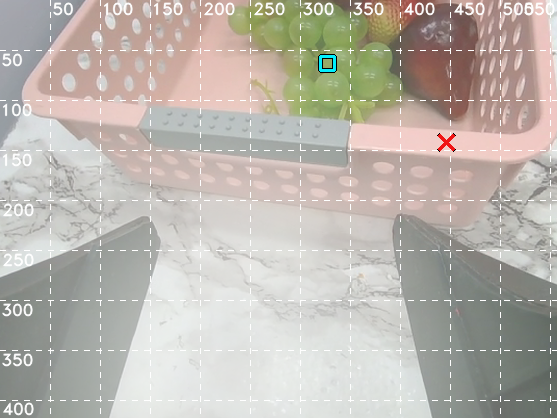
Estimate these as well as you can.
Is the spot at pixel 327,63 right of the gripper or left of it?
Right

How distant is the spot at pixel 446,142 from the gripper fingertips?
~6.6cm

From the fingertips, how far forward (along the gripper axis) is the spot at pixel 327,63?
~10.5cm

